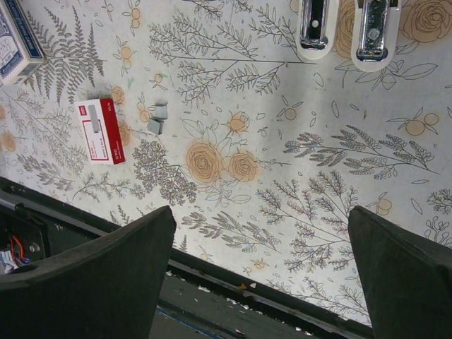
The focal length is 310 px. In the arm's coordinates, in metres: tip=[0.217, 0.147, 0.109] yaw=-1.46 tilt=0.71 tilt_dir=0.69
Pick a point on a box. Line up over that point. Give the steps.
Box: pixel (4, 32)
Going straight down, the gripper lands at: (318, 159)
Error right in the picture ≈ -0.339 m
Error up in the picture ≈ 0.111 m
Picture right, in the arm's axes = (cos(yaw), sin(yaw)) = (cos(-1.46), sin(-1.46)) = (0.111, -0.994)
Picture up, in the arm's axes = (-sin(yaw), cos(yaw)) = (0.994, 0.111)
Move = error right × picture right + error up × picture up = -0.339 × (0.111, -0.994) + 0.111 × (0.994, 0.111) = (0.073, 0.349) m
Goal = tip + move = (0.217, 0.147) + (0.073, 0.349) = (0.290, 0.496) m
Distance to move = √(0.073² + 0.349²) = 0.357 m
Lined up before moving (within 0.02 m)? 0.357 ≥ 0.02, so no
